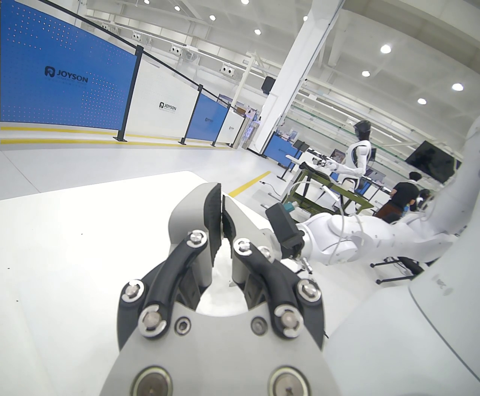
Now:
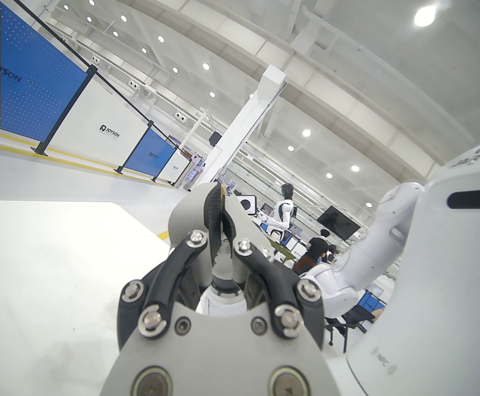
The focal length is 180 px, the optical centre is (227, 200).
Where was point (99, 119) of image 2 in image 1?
[156, 97]
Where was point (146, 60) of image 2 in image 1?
[182, 17]
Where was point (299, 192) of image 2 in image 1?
[380, 128]
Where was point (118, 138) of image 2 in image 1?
[175, 112]
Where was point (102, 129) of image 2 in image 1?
[161, 106]
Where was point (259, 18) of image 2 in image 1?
out of view
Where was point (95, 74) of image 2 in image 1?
[142, 53]
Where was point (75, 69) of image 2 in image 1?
[124, 54]
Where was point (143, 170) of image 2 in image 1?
[202, 136]
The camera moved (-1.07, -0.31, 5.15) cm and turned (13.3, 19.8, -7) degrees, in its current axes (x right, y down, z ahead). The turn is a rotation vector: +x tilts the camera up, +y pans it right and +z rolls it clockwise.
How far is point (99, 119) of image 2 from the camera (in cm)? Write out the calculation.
In image 1: (156, 97)
Lens distortion: too large to triangulate
Depth ≈ 231.5 cm
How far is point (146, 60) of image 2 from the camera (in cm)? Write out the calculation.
In image 1: (182, 17)
Lens distortion: too large to triangulate
Depth ≈ 578.0 cm
